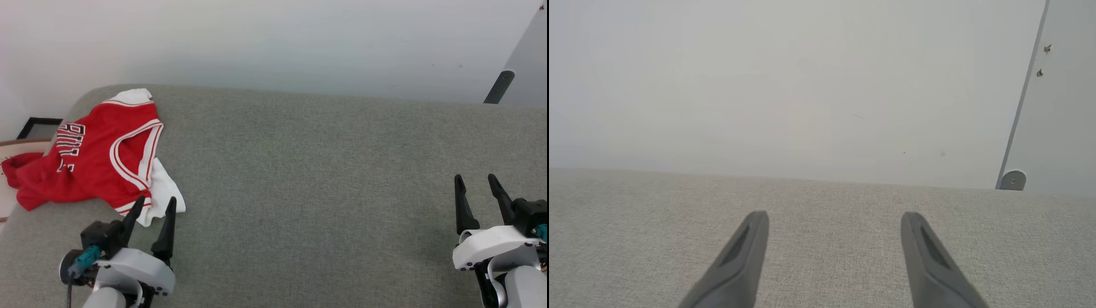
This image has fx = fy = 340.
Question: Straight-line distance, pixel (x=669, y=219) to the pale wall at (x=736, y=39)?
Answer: 10.8 inches.

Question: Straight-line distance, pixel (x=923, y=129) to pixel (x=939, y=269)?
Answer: 18.1 inches.

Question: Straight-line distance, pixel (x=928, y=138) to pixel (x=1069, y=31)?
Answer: 9.7 inches.

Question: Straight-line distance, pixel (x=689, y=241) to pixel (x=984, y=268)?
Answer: 10.0 inches.

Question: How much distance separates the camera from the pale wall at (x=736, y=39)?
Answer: 19.2 inches.

